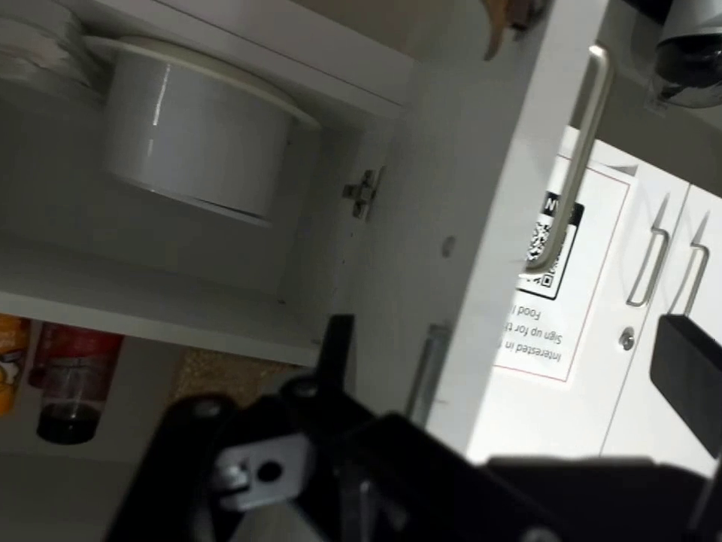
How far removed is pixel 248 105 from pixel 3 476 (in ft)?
1.691

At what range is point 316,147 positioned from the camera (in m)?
0.775

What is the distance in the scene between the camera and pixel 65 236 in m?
0.712

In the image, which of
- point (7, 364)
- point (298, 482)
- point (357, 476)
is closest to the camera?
point (357, 476)

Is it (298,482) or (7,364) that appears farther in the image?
(7,364)

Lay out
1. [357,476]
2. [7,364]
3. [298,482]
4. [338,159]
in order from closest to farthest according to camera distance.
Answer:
[357,476], [298,482], [7,364], [338,159]

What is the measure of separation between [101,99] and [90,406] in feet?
1.135

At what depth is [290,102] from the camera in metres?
0.563

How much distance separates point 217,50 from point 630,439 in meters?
0.695

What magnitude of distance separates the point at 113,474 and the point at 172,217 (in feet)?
1.082

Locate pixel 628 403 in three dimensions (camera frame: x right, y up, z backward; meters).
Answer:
(0.360, -0.179, -0.720)

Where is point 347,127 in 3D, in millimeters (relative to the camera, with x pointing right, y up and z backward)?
(-15, 167, -646)

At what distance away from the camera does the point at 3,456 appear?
0.673 m

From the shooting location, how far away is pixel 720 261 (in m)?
0.719

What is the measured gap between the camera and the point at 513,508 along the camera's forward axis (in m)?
0.073

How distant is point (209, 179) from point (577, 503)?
0.509 m

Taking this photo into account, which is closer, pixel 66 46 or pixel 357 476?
pixel 357 476

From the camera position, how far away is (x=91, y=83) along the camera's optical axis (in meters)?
0.621

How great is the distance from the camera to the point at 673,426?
2.455 feet

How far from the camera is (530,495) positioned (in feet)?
0.282

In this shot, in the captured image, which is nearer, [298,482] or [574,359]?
[298,482]

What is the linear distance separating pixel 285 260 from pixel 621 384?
0.489 m

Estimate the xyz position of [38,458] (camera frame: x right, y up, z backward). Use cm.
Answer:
(-38.2, -22.3, -68.3)
